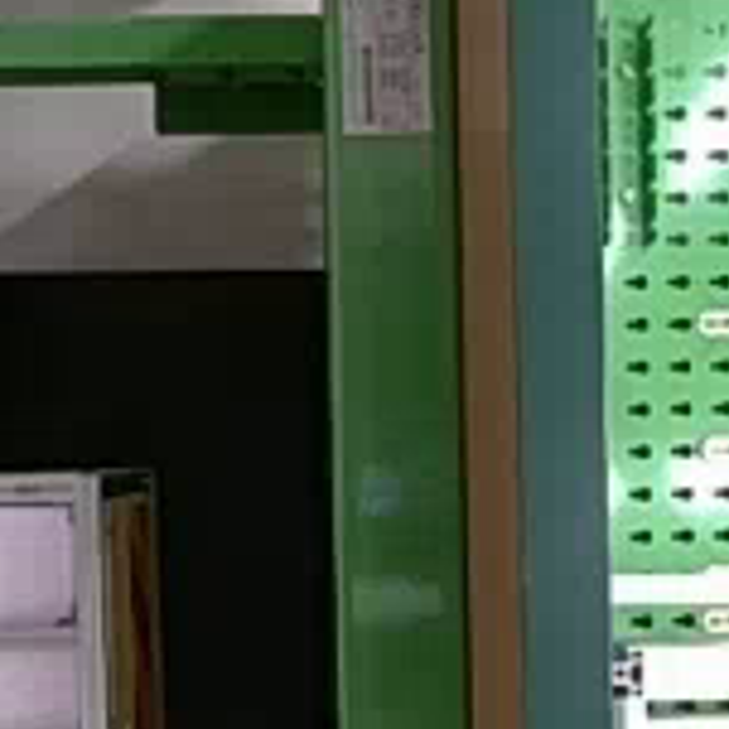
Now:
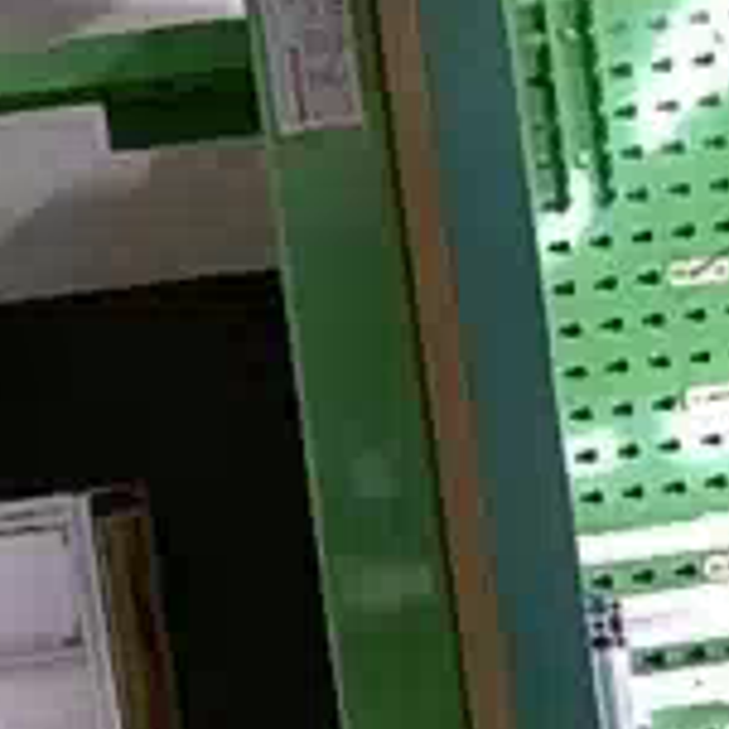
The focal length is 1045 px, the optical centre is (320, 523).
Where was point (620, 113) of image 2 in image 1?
[670, 156]
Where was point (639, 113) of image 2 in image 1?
[689, 158]
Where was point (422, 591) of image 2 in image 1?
[431, 613]
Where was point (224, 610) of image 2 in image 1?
[218, 607]
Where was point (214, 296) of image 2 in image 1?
[244, 292]
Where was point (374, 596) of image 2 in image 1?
[380, 612]
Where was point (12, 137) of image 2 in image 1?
[59, 109]
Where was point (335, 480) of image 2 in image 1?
[361, 492]
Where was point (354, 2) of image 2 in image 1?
[436, 11]
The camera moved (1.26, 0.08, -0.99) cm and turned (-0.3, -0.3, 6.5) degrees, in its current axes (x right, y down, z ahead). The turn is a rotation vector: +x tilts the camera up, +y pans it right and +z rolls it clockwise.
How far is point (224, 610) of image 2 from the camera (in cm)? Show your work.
Match in image 1: (218, 607)
Lens distortion: small
With the camera's turn undone = (218, 607) rotated by (0.3, 0.3, -6.5) degrees = (233, 612)
Parallax in x = 233 − 224 = 9 px, too small to triangulate
Depth by eye ≈ 126.3 cm
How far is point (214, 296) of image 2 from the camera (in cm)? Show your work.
Match in image 1: (244, 292)
Lens distortion: small
With the camera's turn undone = (244, 292) rotated by (0.3, 0.3, -6.5) degrees = (223, 296)
Parallax in x = 223 − 214 = 9 px, too small to triangulate
Depth by eye ≈ 126.3 cm
